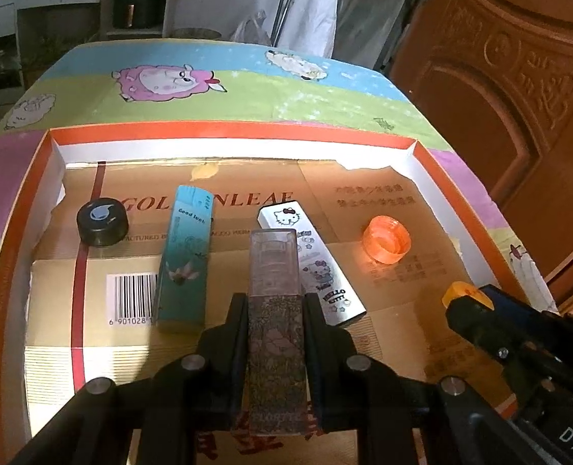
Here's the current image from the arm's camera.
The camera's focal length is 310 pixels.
**How far into the scene is pixel (232, 387), counting from the camera?**
roughly 7.4 cm

**Say which is nearer to the lens: pixel (185, 411) or pixel (268, 317).**
pixel (185, 411)

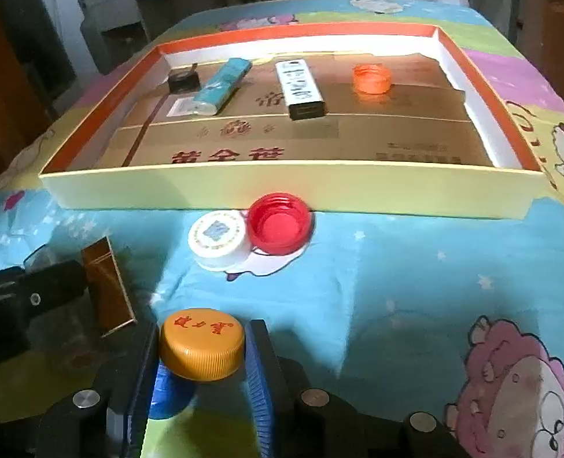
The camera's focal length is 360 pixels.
**How far into the scene is pixel (326, 144), counting from the camera?**
roughly 22.1 cm

**Say which is nearer to the lens: pixel (251, 294) or pixel (235, 396).**
pixel (235, 396)

